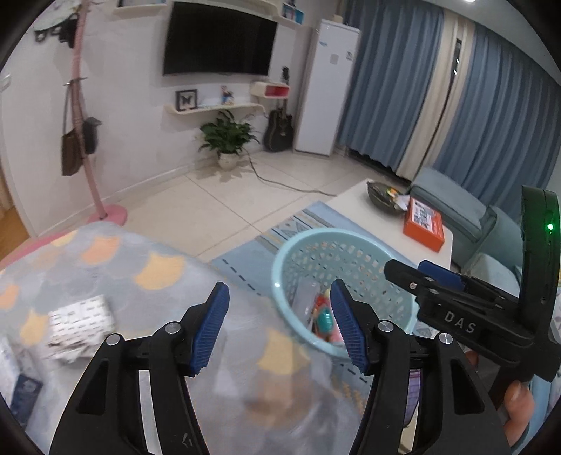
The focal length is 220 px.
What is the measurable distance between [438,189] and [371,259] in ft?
4.889

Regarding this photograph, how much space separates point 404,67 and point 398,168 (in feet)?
4.128

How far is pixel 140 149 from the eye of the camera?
1.295 metres

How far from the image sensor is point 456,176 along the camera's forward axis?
1.799 meters

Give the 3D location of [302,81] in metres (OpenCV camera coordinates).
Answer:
(0.264, -1.798, 2.113)

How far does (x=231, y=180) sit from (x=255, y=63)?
1.136 metres

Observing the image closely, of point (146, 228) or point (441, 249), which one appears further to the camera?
point (146, 228)

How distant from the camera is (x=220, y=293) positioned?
105mm

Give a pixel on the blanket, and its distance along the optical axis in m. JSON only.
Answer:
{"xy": [151, 276], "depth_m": 0.185}

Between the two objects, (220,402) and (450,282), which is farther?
(450,282)

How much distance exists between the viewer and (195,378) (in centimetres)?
12.8

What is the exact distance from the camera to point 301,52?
5.987 feet

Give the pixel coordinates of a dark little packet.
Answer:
(26,396)

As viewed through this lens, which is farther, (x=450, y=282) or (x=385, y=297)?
(x=385, y=297)

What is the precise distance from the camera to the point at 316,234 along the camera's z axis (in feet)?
1.344

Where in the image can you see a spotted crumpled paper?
(79,323)

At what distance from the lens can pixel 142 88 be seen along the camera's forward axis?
101.6 centimetres

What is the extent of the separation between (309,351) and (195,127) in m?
1.865

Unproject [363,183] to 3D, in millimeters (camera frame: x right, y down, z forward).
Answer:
(507, -293, 1230)

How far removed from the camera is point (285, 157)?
2.326 meters
